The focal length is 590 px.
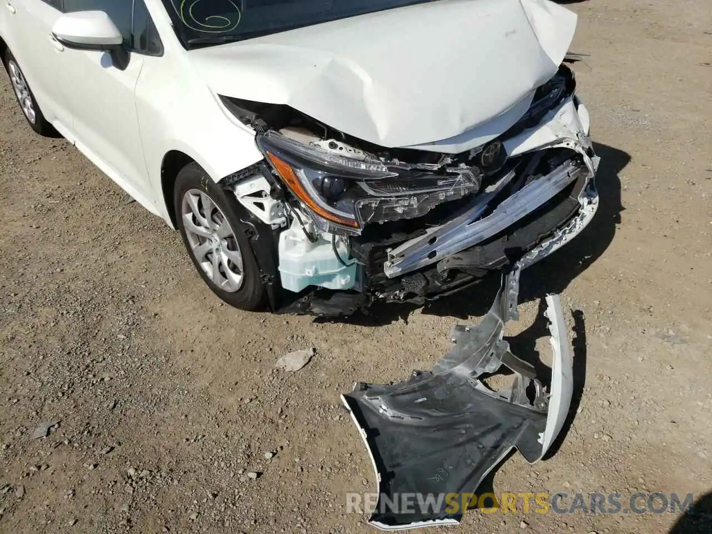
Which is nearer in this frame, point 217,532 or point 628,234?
point 217,532

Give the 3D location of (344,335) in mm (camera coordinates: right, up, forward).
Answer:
(-65, -374, 3205)

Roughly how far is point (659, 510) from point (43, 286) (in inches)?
135

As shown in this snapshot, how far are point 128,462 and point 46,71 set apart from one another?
3040 millimetres

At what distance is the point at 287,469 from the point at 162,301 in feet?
4.62

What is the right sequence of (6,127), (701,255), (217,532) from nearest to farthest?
(217,532), (701,255), (6,127)

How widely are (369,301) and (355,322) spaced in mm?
510

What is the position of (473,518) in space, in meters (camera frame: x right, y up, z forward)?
(0.46, -0.98, 2.30)

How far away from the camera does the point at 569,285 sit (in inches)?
139

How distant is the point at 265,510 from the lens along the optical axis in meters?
2.36

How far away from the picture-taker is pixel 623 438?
2.63m

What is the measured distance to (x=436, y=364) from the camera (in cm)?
295

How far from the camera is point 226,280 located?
3180mm

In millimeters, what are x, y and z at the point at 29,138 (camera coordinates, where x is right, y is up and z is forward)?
(-2980, 1174, 5371)

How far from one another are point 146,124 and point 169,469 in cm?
174

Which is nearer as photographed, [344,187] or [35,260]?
[344,187]

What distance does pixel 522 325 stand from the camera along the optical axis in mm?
3244

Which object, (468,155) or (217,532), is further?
(468,155)

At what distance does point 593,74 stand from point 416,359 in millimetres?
4983

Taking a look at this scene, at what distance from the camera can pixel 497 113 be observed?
2684 millimetres

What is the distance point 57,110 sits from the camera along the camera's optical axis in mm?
4375

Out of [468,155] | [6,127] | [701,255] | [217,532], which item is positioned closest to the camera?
[217,532]

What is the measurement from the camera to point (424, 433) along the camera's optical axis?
255 centimetres
